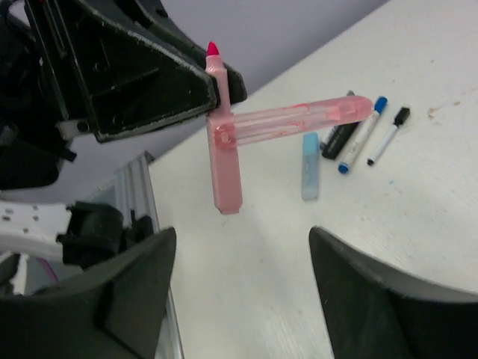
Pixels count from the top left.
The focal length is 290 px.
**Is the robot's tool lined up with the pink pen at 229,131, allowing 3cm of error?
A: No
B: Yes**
A: No

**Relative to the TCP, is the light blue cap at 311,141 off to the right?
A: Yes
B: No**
A: Yes

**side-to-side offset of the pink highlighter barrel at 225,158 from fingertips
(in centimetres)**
Left by 0.8cm

